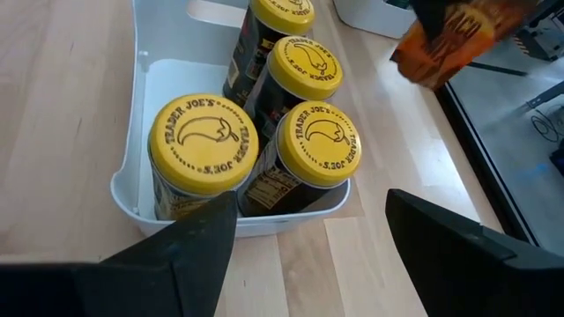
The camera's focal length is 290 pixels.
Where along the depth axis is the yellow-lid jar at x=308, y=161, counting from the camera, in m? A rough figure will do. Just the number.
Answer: 0.14
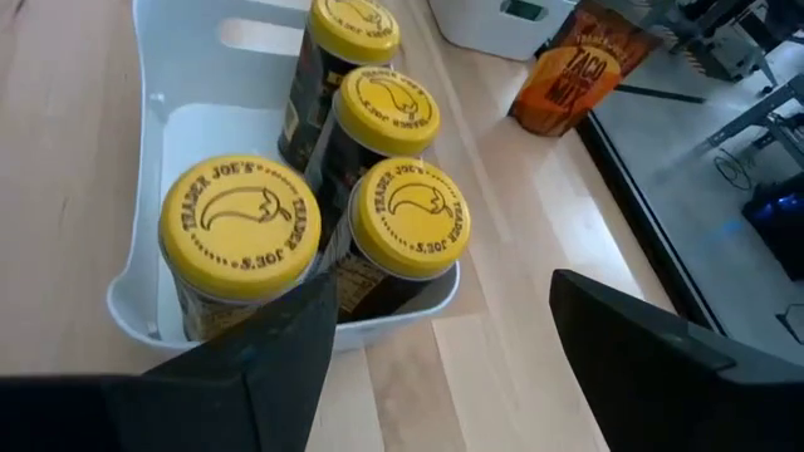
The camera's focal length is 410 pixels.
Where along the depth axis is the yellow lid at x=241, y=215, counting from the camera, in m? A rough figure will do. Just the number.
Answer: 0.13
